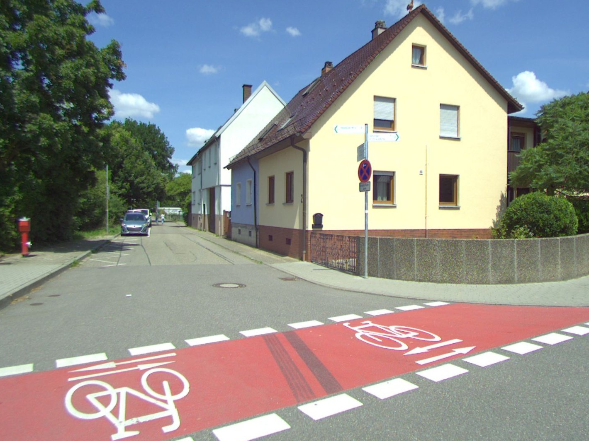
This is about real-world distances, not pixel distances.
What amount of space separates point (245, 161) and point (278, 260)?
8819mm

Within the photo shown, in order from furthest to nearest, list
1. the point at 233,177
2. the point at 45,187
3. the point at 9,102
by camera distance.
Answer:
the point at 233,177 > the point at 45,187 > the point at 9,102

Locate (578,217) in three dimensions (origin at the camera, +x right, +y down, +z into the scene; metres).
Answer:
(8.93, -0.10, 12.90)

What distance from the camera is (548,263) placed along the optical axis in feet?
29.2

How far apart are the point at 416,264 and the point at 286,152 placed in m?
8.33

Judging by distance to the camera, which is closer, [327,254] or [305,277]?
[305,277]

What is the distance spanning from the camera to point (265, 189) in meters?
19.0

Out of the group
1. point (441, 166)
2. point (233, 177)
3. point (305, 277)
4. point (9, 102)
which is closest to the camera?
point (305, 277)

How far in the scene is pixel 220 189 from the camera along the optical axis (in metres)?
28.8

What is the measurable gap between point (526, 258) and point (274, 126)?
14.6 m

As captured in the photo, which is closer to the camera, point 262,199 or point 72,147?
point 72,147

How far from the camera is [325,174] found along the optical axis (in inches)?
570

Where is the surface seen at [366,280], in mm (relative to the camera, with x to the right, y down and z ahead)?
(1727, 1371, 9854)

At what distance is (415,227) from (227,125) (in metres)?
17.1

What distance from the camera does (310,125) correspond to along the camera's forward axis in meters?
13.9

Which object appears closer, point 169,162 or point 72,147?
point 72,147

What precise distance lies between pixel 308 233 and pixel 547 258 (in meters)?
7.41

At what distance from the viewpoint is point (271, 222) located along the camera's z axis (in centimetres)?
1828

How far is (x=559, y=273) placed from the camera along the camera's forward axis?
29.4 feet

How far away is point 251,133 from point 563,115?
19.4m

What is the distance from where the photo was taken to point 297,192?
15.3 metres

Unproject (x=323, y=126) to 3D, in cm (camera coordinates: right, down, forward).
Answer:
(103, -317, 1438)

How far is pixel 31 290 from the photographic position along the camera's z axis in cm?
817
